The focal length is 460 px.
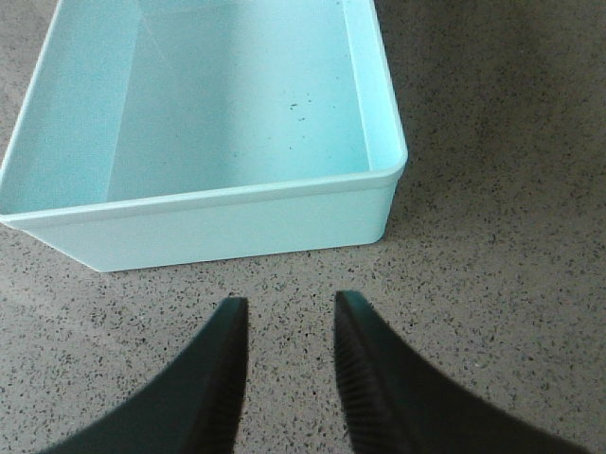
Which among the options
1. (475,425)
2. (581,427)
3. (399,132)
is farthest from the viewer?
(581,427)

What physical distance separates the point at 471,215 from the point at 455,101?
0.350ft

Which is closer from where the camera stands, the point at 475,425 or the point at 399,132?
the point at 475,425

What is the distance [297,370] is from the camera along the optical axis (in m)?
0.293

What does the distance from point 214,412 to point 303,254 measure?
0.853 feet

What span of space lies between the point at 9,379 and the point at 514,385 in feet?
1.060

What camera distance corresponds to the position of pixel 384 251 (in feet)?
1.073

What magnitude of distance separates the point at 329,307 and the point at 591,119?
0.248 metres

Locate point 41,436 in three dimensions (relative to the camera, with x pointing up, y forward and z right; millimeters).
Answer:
(-144, 292, -164)

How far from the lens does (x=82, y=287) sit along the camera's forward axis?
34.2cm

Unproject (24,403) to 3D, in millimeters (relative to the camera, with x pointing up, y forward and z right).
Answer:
(-129, 304, -182)

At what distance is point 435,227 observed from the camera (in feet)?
1.087

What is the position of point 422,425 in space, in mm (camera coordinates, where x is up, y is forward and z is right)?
(-30, 64, 16)

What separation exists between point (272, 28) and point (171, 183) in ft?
0.626

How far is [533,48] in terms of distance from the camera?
0.403 meters

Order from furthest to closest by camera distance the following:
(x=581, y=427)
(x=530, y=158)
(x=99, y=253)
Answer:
(x=530, y=158) → (x=99, y=253) → (x=581, y=427)

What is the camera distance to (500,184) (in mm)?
342

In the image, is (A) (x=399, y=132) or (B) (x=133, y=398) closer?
(B) (x=133, y=398)

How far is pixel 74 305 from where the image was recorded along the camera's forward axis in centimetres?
33.5

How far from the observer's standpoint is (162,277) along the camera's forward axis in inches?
13.28

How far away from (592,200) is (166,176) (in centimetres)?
32.0

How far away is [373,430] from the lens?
8.0 centimetres

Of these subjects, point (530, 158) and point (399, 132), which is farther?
point (530, 158)
